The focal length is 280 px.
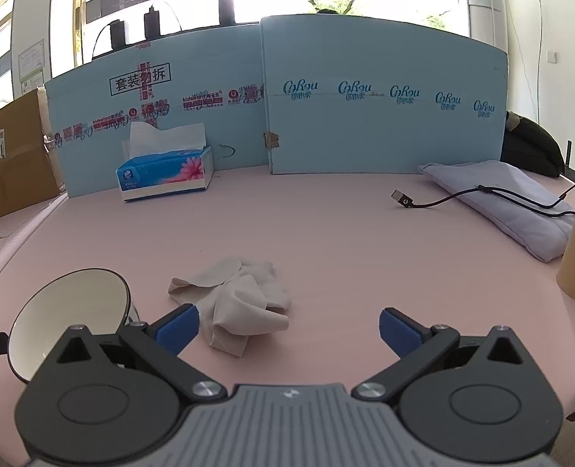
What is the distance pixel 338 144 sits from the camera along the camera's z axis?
1.538 ft

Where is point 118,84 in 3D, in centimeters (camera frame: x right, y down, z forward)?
(-33.3, -29.8, 42.7)

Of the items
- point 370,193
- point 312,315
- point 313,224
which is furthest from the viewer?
point 370,193

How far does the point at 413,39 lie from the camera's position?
1.190ft

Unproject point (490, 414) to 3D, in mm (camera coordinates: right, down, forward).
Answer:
(44, 38, 39)

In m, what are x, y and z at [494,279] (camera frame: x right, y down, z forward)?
(0.215, 0.046, 0.232)

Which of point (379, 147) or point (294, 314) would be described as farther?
point (379, 147)

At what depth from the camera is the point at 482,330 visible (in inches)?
7.18

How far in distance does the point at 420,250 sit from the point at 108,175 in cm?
59.8

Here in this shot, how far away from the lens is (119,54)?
397 millimetres

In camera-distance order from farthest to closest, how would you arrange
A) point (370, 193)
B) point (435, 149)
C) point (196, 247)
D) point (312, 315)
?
point (435, 149), point (370, 193), point (196, 247), point (312, 315)

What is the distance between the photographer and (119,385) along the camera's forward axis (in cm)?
5.1

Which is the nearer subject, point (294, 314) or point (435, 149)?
point (294, 314)

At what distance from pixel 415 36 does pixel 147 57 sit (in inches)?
19.32

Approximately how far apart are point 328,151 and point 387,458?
48.1cm

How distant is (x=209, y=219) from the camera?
37.1cm

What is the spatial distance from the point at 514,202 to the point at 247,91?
1.589ft

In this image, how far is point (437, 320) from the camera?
0.658 ft

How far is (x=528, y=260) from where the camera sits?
250 millimetres

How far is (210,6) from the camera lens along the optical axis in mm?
515

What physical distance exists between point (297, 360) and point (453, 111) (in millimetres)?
498

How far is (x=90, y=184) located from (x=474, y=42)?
0.85 metres

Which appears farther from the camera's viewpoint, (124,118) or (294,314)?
(124,118)
